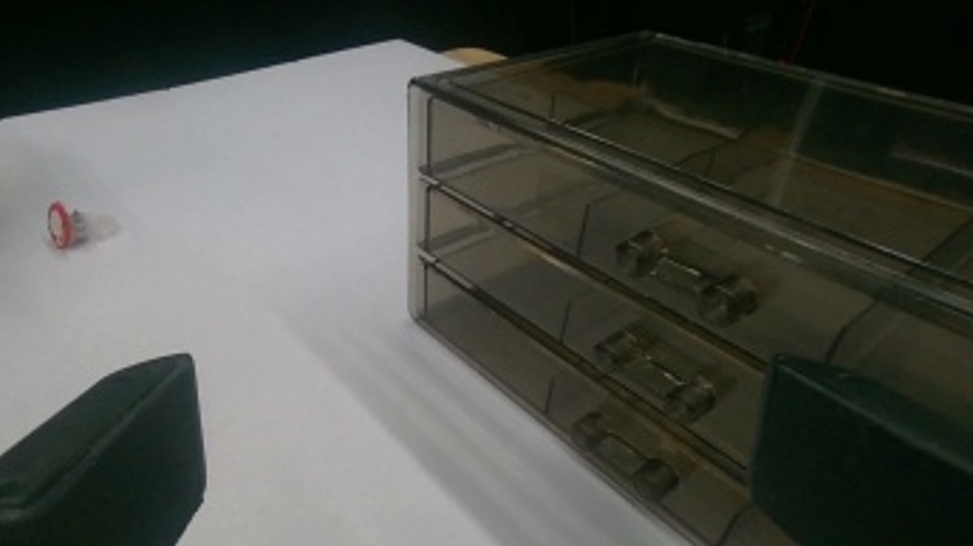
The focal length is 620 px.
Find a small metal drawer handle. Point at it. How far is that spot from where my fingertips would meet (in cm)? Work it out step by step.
Where the fingertips would meet: pixel (458, 375), depth ≈ 11.2 cm
Small metal drawer handle: pixel (725, 292), depth ≈ 14.2 cm
Forward = object depth - fingertip depth = 14.2 - 11.2 = 3.0 cm
Right of the fingertips ≈ 6.4 cm
Down from the fingertips ≈ -1.7 cm
Distance = √(forward² + right² + down²) = √(3.0² + 6.4² + (-1.7)²) = 7.3 cm
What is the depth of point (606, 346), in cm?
17.8
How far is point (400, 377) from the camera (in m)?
0.250
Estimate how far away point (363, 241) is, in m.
0.331
